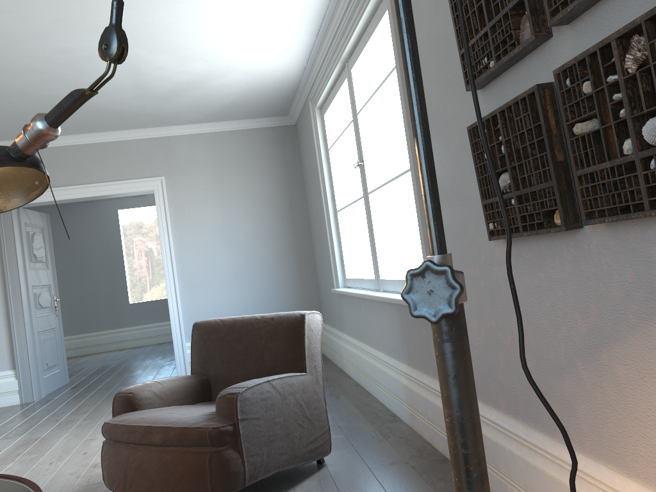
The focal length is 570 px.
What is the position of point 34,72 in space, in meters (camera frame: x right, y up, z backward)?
(-2.21, 1.28, -4.28)

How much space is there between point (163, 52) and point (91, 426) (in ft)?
9.64

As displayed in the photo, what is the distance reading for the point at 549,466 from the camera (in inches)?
73.5

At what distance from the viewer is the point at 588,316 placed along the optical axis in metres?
1.60

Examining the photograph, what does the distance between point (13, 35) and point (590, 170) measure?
144 inches

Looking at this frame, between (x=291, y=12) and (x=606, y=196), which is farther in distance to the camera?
(x=291, y=12)

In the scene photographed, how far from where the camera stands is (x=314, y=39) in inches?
172

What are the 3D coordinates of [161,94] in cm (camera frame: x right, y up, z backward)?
(-151, 134, -517)

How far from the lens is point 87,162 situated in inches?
242

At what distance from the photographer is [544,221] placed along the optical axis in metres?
1.66

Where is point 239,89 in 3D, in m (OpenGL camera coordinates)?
(-0.82, 1.43, -5.32)

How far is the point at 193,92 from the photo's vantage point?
5232 millimetres

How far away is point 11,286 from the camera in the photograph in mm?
5936

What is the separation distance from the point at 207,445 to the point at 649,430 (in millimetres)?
1600

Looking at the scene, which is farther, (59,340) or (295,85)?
(59,340)

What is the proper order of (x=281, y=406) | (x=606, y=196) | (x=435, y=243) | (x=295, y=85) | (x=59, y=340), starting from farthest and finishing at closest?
(x=59, y=340) → (x=295, y=85) → (x=281, y=406) → (x=606, y=196) → (x=435, y=243)

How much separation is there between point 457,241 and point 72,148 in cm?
508

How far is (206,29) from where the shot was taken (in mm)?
3934

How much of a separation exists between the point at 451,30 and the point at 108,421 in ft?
7.46

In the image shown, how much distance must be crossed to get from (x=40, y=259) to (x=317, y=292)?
319 centimetres

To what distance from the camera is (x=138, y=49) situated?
4120mm

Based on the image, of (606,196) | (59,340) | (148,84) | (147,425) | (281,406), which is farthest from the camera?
(59,340)

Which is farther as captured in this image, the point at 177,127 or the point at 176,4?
the point at 177,127
